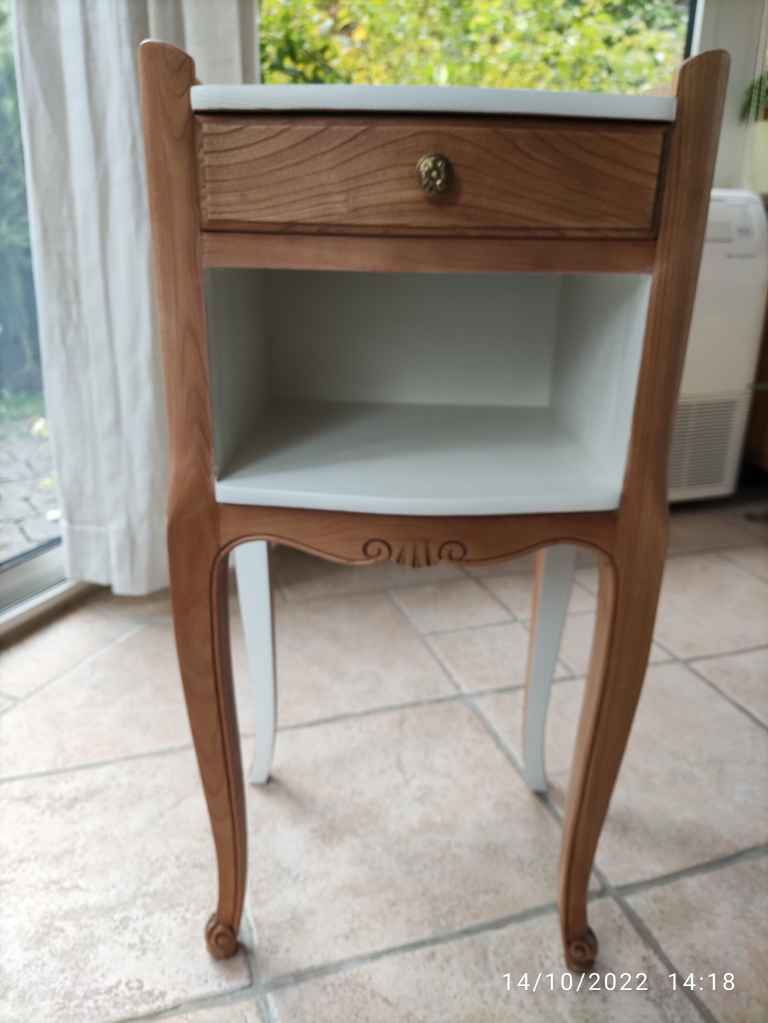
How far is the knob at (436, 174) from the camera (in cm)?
42.4
